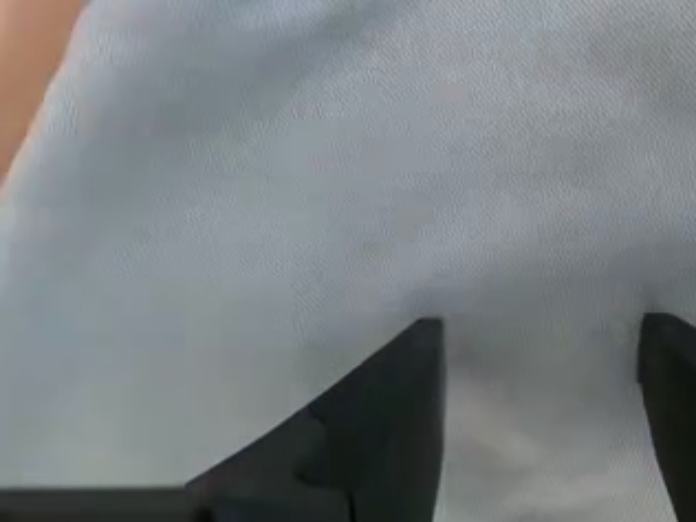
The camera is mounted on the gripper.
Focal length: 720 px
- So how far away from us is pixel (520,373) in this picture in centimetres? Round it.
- 11 cm
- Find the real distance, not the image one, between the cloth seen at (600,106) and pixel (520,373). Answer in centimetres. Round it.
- 4 cm
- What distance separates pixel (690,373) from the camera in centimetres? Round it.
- 8 cm
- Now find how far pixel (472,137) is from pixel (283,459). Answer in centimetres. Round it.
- 6 cm
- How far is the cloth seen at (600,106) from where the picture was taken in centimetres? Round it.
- 10 cm
